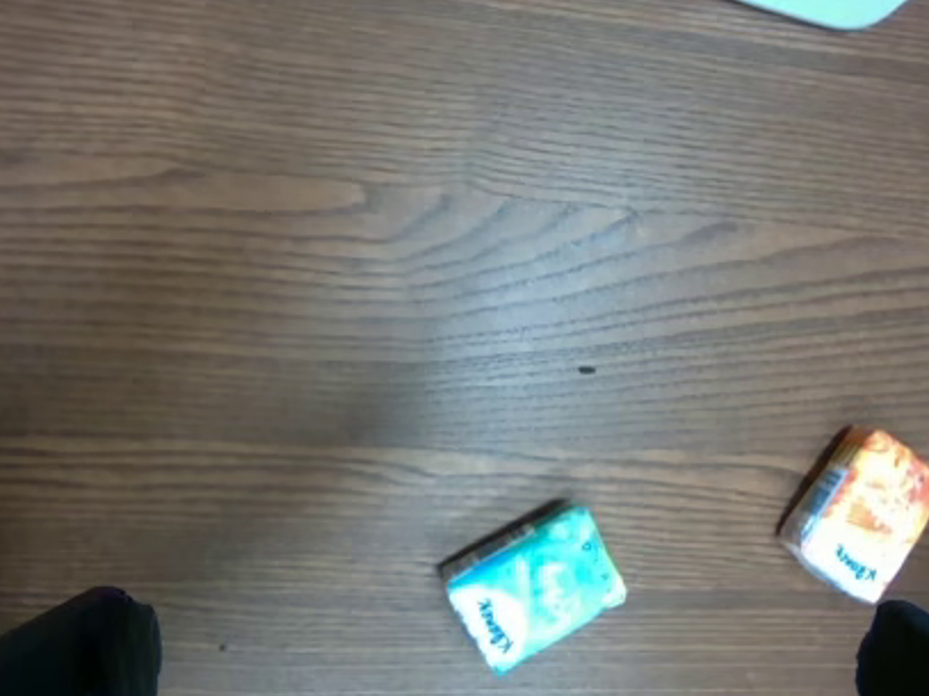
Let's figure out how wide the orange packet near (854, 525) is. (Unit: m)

0.056

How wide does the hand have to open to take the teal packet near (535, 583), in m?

0.072

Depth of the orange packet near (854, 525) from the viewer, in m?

0.367

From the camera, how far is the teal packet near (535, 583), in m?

0.341

